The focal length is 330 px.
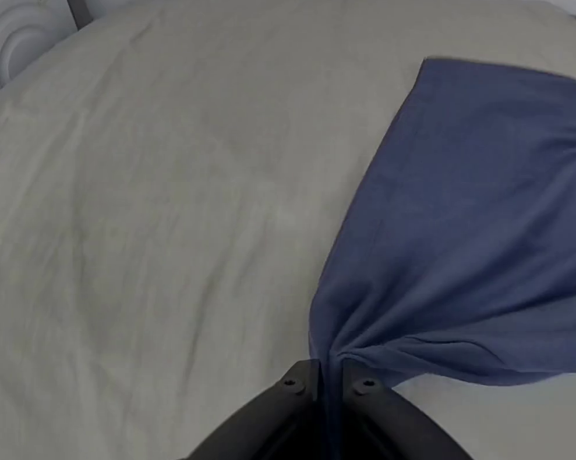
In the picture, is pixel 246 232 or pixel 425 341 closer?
pixel 425 341

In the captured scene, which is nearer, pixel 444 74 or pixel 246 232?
pixel 246 232

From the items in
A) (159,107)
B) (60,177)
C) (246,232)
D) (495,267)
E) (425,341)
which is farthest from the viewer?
(159,107)

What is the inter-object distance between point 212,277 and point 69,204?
0.180 metres

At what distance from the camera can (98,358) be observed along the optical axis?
18.4 cm

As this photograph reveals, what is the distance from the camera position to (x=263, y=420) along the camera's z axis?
7.5 cm

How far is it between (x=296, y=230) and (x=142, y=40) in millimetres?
559

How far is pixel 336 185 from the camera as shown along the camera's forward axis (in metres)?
0.241

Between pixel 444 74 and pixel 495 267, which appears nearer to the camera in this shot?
pixel 495 267

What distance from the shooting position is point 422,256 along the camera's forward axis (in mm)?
186

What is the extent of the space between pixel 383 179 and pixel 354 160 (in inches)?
1.40

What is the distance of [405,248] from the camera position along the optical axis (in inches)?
7.52

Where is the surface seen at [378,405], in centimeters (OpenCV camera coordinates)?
(2.2, 4.6, 7.7)

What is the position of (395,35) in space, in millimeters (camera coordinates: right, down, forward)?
(151, -287, 410)

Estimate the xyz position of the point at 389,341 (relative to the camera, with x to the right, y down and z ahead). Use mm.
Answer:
(49, 56, 153)

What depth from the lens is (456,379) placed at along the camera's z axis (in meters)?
0.145

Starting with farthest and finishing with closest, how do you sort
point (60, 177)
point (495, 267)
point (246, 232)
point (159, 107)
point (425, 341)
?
point (159, 107)
point (60, 177)
point (246, 232)
point (495, 267)
point (425, 341)

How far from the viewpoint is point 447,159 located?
0.233 meters

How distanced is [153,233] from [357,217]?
0.492 ft

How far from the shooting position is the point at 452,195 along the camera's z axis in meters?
0.211

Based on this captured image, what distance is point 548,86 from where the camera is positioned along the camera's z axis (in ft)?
0.909

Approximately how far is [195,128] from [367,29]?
1.037 feet

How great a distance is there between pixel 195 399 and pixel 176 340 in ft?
0.125
